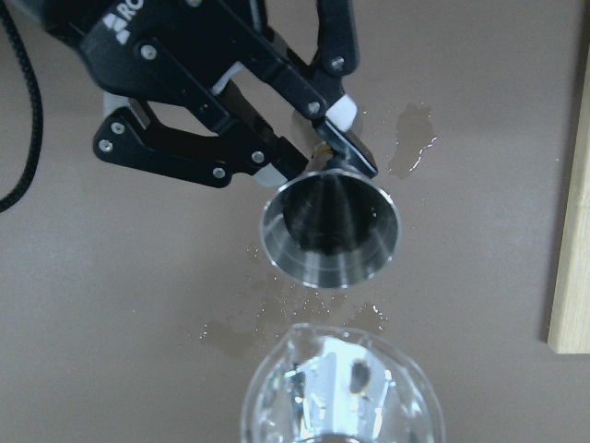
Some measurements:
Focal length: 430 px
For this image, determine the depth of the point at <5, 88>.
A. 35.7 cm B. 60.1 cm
A. 35.7 cm
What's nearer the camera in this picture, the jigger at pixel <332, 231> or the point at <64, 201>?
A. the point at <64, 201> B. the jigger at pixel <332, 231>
B. the jigger at pixel <332, 231>
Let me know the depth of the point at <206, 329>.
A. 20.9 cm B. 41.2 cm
B. 41.2 cm
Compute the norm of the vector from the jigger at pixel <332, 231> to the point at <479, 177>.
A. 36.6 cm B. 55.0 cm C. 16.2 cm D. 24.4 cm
D. 24.4 cm
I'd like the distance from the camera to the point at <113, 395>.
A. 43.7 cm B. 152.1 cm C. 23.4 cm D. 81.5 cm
A. 43.7 cm
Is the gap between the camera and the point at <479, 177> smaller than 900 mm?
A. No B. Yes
B. Yes
